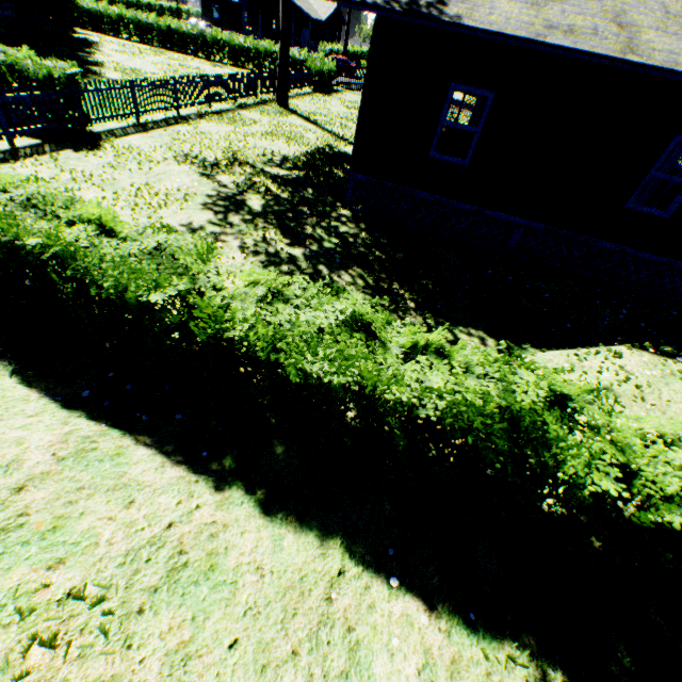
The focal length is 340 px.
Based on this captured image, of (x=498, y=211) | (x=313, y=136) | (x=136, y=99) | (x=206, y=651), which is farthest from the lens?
(x=313, y=136)

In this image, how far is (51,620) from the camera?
2186 mm

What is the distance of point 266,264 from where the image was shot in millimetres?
7379

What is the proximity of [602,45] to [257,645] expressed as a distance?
10246mm

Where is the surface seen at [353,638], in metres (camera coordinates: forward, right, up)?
(2.99, 0.11, -2.61)

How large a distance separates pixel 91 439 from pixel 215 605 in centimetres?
218

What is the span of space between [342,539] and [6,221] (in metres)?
5.18

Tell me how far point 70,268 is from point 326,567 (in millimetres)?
4362

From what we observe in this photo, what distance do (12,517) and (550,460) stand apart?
4.47 m

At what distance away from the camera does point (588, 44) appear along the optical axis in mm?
6301

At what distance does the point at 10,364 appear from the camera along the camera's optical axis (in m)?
4.36

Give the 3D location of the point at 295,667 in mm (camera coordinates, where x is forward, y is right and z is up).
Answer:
(2590, -344, -2481)

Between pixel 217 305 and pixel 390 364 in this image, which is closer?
pixel 390 364

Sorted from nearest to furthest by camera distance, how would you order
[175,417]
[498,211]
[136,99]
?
[175,417]
[498,211]
[136,99]

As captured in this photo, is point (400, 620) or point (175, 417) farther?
point (175, 417)

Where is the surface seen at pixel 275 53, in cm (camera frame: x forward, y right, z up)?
(2955, -568, 2488)

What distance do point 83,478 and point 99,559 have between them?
0.93m

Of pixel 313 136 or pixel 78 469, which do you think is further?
pixel 313 136

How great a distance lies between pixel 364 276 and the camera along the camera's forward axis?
7801 mm

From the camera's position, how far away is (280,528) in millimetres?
3559

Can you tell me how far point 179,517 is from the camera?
3.23 metres

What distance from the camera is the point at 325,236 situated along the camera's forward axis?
897 cm

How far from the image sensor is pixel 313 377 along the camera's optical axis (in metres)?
3.45
